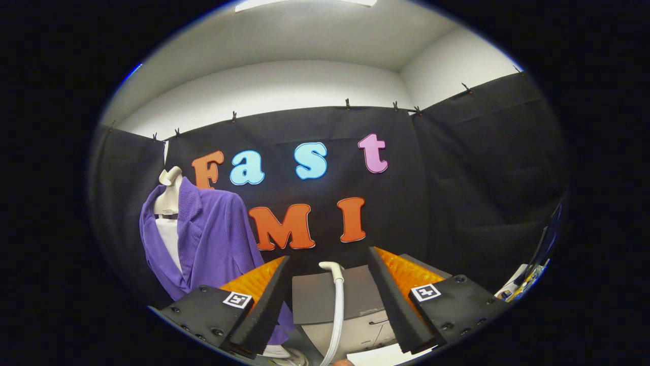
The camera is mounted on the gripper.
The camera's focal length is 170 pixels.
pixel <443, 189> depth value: 0.989 m
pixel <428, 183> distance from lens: 1.097 m
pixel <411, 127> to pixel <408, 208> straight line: 0.765 m
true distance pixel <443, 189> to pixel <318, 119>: 1.049 m
